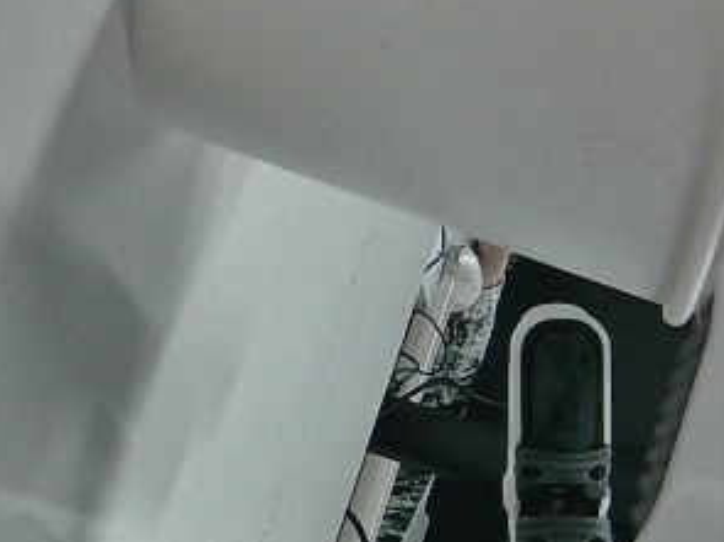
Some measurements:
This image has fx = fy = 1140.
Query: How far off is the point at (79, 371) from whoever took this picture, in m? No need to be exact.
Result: 0.22
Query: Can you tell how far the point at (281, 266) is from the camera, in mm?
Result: 334
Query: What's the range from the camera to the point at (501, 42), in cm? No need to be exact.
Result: 18
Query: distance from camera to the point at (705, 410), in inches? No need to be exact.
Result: 3
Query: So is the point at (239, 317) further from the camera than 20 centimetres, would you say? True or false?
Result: True
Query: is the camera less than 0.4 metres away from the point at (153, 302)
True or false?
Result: True
